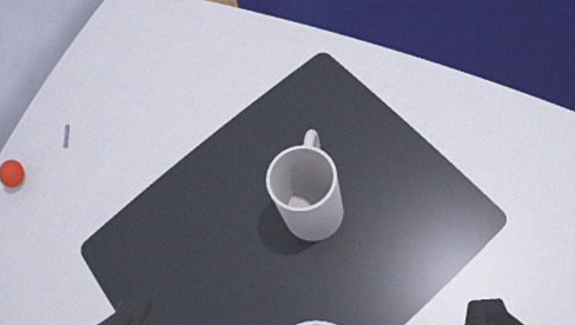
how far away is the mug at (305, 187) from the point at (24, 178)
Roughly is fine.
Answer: 16 inches
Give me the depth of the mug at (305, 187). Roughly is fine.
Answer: 22 inches
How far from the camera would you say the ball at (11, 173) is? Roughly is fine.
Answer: 24 inches
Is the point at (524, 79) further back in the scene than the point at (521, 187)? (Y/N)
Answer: Y
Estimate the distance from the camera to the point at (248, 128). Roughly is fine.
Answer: 24 inches
